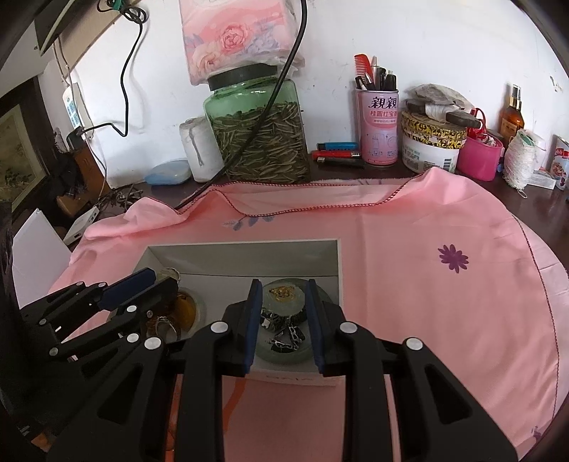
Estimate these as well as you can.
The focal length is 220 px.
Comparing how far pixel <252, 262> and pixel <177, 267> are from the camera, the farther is pixel <177, 267>.
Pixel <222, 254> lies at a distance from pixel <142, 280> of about 7.3cm.
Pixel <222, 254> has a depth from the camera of 18.1cm.
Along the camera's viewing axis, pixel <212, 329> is 7.5cm out.
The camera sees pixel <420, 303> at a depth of 14.2cm.
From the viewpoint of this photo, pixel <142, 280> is 14.8cm away.
